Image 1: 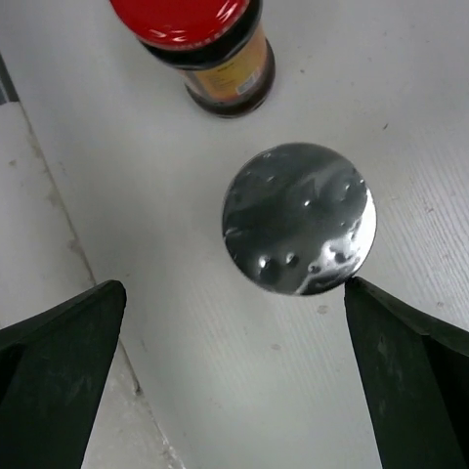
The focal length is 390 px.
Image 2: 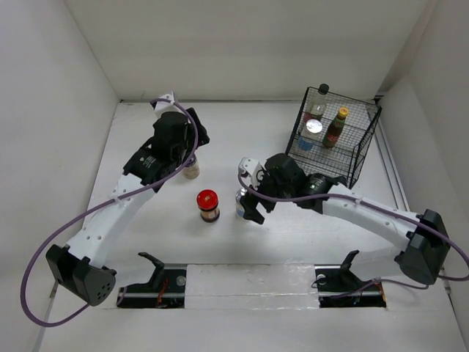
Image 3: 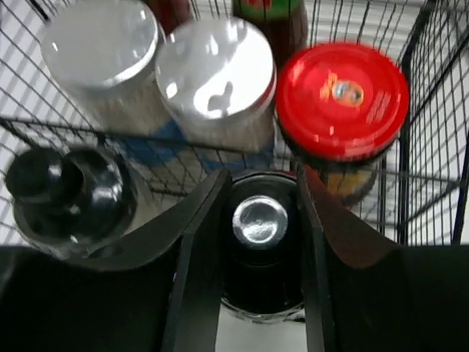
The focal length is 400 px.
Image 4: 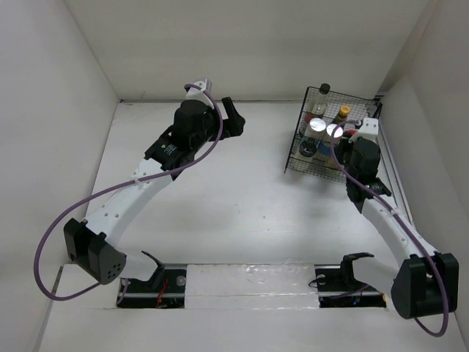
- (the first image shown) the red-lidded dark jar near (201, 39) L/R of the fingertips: Left
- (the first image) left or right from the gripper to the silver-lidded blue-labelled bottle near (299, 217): Right
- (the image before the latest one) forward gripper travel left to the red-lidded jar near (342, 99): 5 cm
